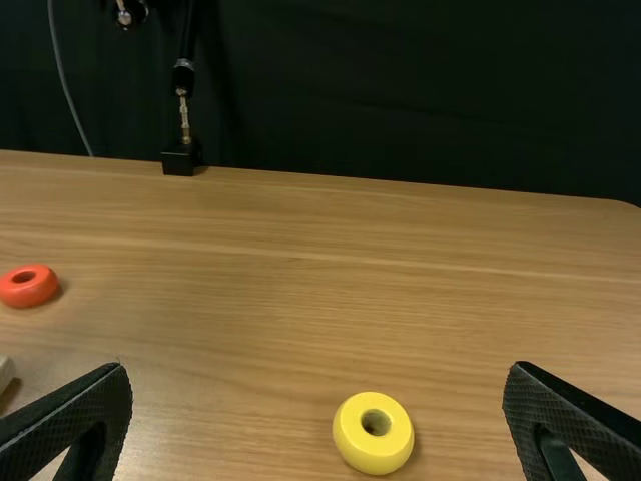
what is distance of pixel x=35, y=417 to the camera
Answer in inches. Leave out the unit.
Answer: 2.6
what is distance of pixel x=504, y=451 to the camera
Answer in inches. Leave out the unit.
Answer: 9.6
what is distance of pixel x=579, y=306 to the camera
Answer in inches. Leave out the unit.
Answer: 14.8
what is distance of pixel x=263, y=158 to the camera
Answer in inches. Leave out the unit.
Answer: 28.5
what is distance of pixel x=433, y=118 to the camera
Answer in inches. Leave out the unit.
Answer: 25.6
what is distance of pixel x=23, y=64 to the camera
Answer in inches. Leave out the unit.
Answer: 26.7
